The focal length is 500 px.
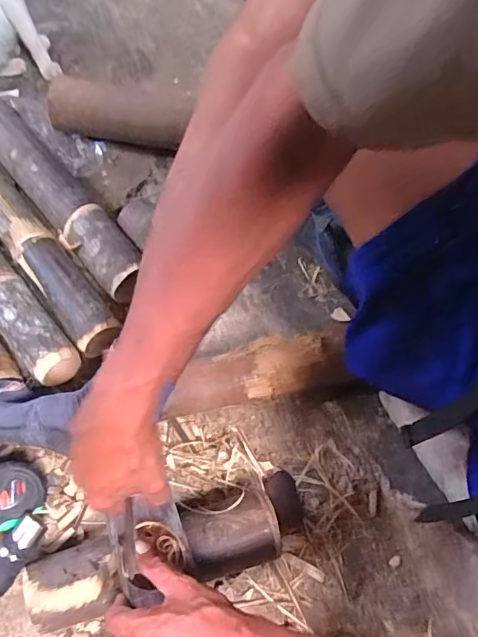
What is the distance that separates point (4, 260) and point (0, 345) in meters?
0.126

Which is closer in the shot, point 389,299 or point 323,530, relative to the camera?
point 389,299

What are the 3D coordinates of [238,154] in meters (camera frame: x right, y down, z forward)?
(-0.003, -0.088, 0.311)

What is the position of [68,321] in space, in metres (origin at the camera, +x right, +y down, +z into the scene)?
(-0.217, 0.008, 0.622)

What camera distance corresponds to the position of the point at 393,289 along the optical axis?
0.467 meters

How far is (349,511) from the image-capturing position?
1.921ft

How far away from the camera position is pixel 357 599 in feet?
1.773

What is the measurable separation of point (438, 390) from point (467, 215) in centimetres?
15.1

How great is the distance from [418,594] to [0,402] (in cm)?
53.1

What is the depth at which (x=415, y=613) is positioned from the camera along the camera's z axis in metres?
0.547

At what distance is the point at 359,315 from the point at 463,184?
0.444ft

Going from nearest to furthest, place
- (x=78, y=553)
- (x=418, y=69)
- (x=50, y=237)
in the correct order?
(x=418, y=69) < (x=78, y=553) < (x=50, y=237)

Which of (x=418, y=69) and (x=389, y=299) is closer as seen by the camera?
(x=418, y=69)

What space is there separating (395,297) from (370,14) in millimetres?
256

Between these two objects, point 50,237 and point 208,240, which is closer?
point 208,240

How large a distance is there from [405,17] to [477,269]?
0.237 meters

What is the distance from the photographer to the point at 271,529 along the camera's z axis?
1.700ft

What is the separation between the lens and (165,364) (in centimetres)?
34.3

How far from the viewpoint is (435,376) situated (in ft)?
1.564

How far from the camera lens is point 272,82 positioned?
1.045 ft

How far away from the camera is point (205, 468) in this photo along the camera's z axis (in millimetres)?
591

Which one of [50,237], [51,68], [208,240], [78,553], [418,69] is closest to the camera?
[418,69]

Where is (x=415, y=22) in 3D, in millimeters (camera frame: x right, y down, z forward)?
(70, -117, 246)
